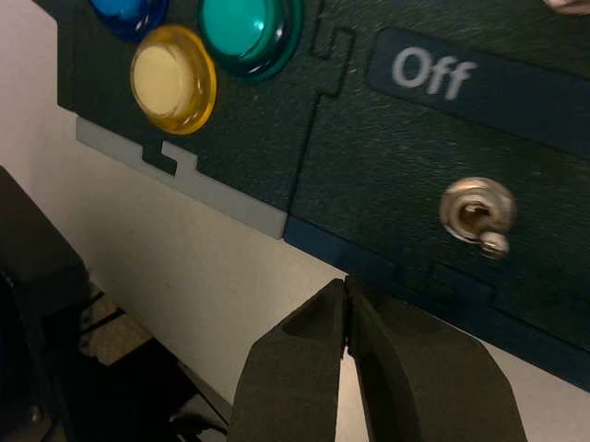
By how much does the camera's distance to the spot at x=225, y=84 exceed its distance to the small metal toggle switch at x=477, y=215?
29mm

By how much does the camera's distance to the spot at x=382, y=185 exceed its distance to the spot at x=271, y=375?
33mm

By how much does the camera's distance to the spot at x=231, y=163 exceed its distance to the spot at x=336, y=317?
36mm

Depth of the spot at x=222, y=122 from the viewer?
126mm

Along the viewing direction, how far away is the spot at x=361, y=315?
98mm

